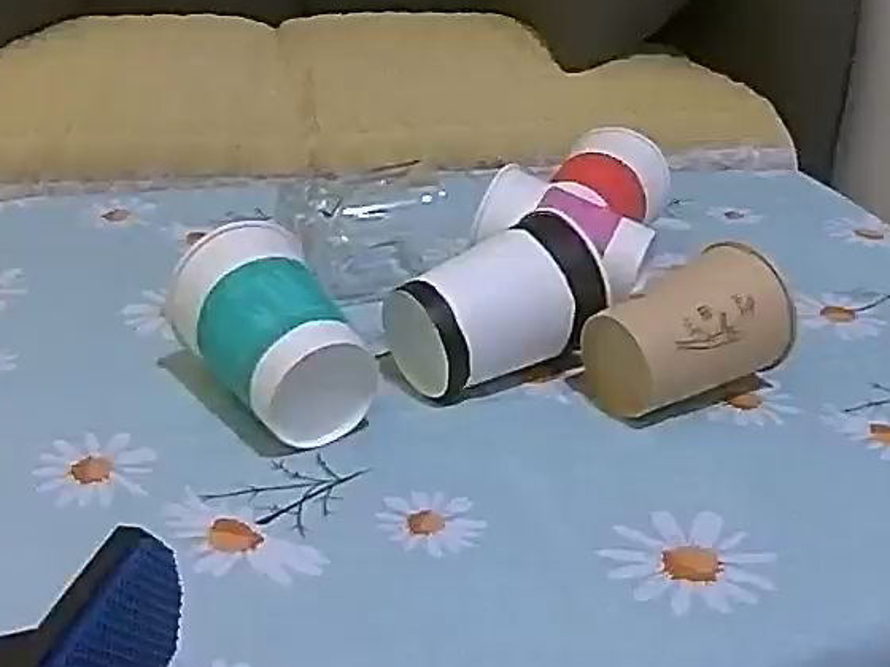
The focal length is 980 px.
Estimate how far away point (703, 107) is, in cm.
117.9
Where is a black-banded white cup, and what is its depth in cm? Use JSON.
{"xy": [503, 310], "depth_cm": 45.0}
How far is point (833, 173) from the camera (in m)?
1.274
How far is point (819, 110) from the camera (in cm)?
122.0
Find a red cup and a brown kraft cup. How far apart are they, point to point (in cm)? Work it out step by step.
Red cup: pixel (614, 175), depth ≈ 61.3 cm
Brown kraft cup: pixel (688, 326), depth ≈ 44.8 cm
Offset in the image plane ≈ 8.9 cm
Depth offset = 61.3 - 44.8 = 16.5 cm
Straight-line distance = sqrt(offset in the image plane^2 + depth offset^2) = sqrt(8.9^2 + 16.5^2) = 18.7 cm
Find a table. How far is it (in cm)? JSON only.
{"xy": [415, 601], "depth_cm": 33.2}
